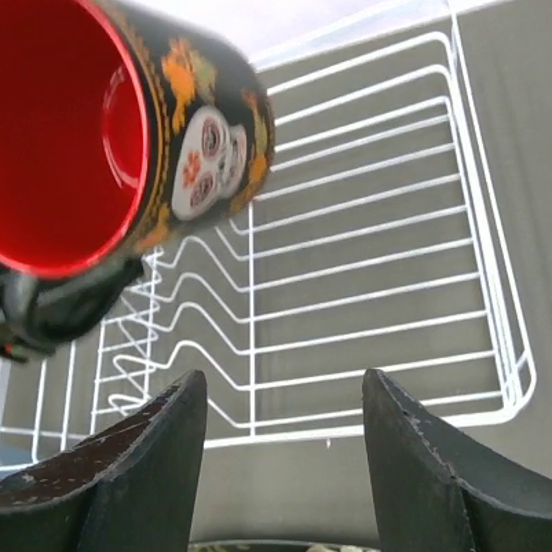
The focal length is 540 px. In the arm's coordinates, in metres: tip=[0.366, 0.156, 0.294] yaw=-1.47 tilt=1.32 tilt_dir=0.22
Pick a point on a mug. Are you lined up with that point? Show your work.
Mug: pixel (91, 127)
Going straight down, the gripper lands at: (453, 483)
Offset right in the image ≈ -0.119 m
Offset up in the image ≈ 0.153 m
Image right, in the arm's axes = (cos(yaw), sin(yaw)) = (cos(-1.47), sin(-1.47)) = (0.101, -0.995)
Image up, in the arm's axes = (-sin(yaw), cos(yaw)) = (0.995, 0.101)
Move = offset right × image right + offset up × image up = -0.119 × (0.101, -0.995) + 0.153 × (0.995, 0.101) = (0.140, 0.134) m
New position = tip + move = (0.366, 0.156) + (0.140, 0.134) = (0.506, 0.290) m
Distance to move = √(0.140² + 0.134²) = 0.194 m
Lined up (within 0.02 m)? 0.194 ≥ 0.02, so no
